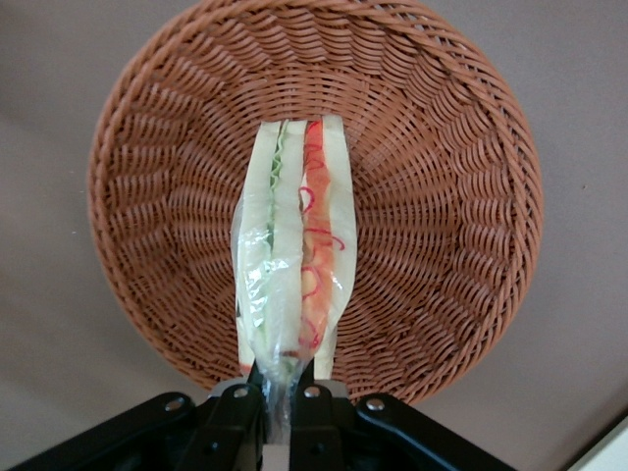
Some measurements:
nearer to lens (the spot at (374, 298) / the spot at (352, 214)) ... the spot at (352, 214)
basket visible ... yes
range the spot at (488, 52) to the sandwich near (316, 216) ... 190 millimetres
